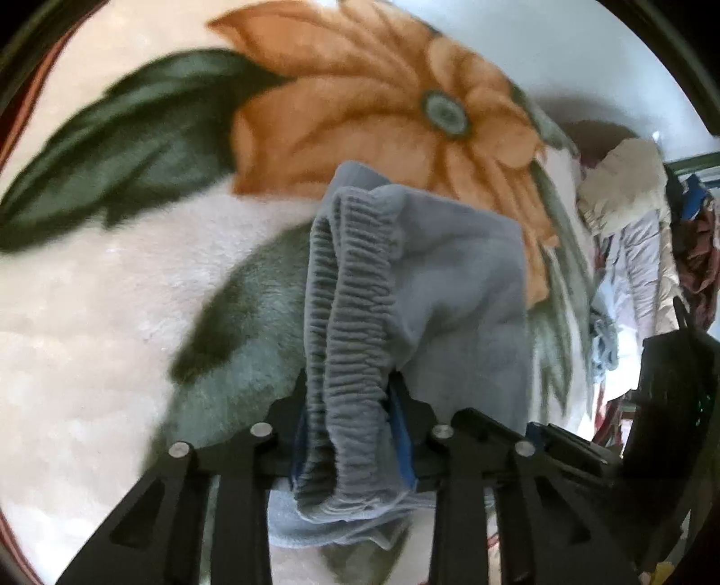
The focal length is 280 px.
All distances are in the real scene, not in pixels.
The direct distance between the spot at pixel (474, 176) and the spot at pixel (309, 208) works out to 20.6 cm.
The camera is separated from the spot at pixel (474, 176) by 25.3 cm.
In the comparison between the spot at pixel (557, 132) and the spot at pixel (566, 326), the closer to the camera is the spot at pixel (566, 326).
